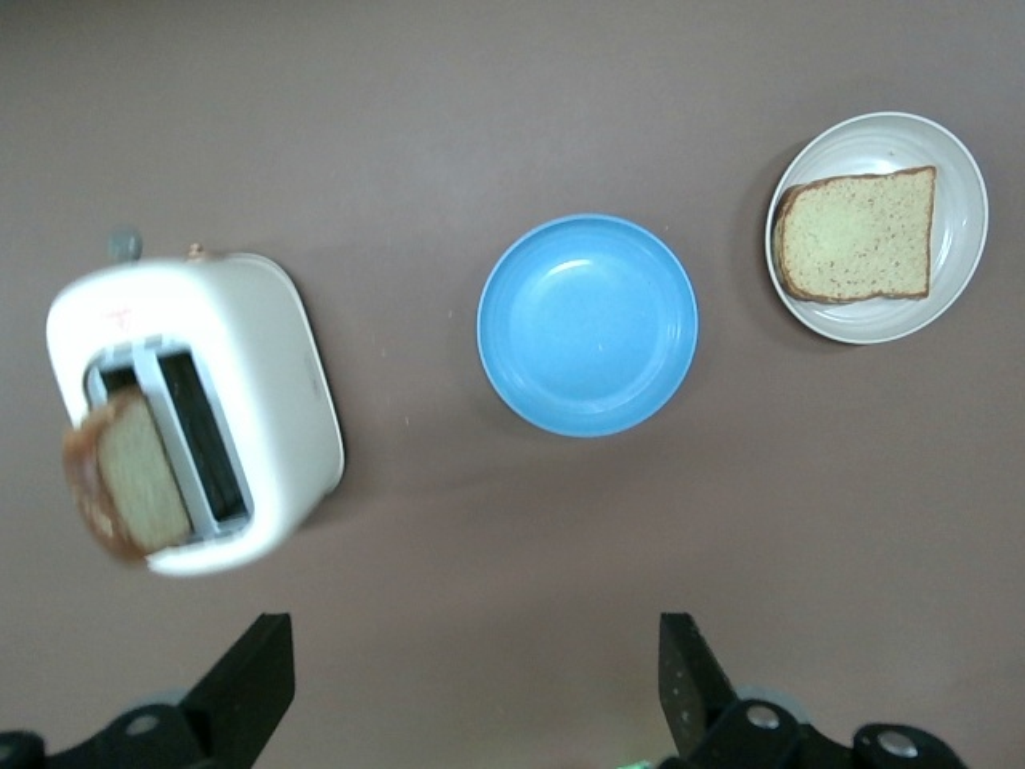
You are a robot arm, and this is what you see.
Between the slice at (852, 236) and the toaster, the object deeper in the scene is the slice.
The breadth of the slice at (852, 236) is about 139 millimetres.
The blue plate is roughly 199 millimetres across.
